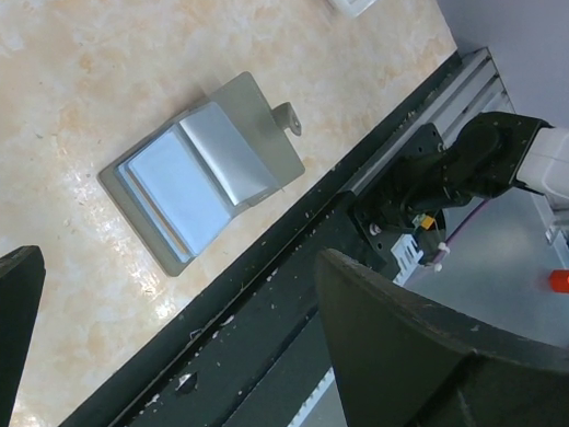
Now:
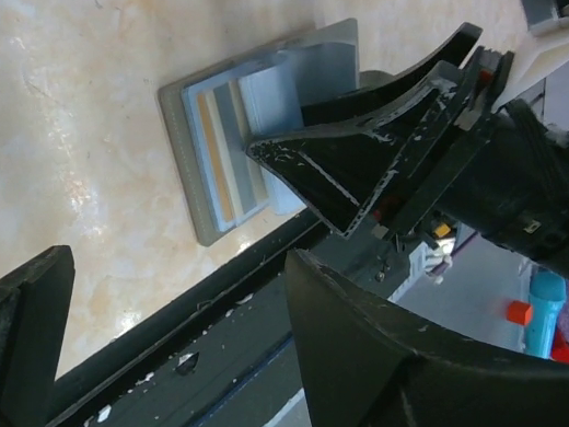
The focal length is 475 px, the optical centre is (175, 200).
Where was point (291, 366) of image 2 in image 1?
[294, 372]
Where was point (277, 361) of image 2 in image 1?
[277, 370]
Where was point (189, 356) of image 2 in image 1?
[188, 376]
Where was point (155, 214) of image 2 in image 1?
[123, 267]
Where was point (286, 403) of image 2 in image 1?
[300, 407]
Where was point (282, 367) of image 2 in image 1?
[284, 374]
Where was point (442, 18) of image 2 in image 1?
[347, 50]
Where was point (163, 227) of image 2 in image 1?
[133, 276]
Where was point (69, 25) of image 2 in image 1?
[22, 156]
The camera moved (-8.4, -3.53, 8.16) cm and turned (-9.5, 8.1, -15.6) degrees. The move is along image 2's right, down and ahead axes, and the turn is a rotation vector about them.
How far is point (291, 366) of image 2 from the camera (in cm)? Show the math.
Same point in image 1: (294, 372)
Lens distortion: small
Without the rotation = (294, 372) rotated by (9.5, -8.1, 15.6) degrees = (185, 301)
Shift in x = 185 - 291 = -106 px
Pixels from centre = 185 - 175 = 10 px
Depth = (focal length × move right - pixels from centre × move ahead) / shift = (475 × (-8.4) - 10 × 8.16) / (-106) = (-3990 - 81.6) / (-106) = -4071.6 / (-106) = 38.4 cm
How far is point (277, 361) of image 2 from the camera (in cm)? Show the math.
Same point in image 1: (277, 370)
Lens distortion: small
Without the rotation = (277, 370) rotated by (9.5, -8.1, 15.6) degrees = (170, 295)
Shift in x = 170 - 277 = -107 px
Pixels from centre = 170 - 175 = -5 px
Depth = (focal length × move right - pixels from centre × move ahead) / shift = (475 × (-8.4) - (-5) × 8.16) / (-107) = (-3990 - (-40.8)) / (-107) = -3949.2 / (-107) = 36.9 cm
